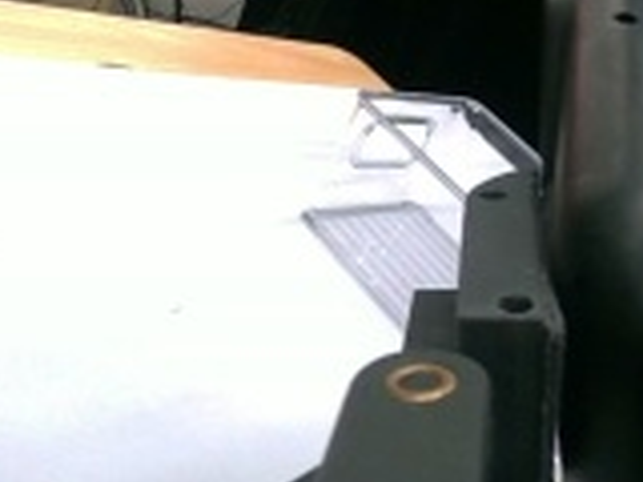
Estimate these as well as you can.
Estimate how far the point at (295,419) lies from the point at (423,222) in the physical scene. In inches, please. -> 7.1 inches
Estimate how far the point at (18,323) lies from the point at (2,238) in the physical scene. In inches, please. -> 1.7 inches
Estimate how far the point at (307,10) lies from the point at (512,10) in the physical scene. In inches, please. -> 14.3 inches
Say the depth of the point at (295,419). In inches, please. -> 13.1 inches
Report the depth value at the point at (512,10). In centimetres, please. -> 145.2 centimetres
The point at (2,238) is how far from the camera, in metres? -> 0.349 metres
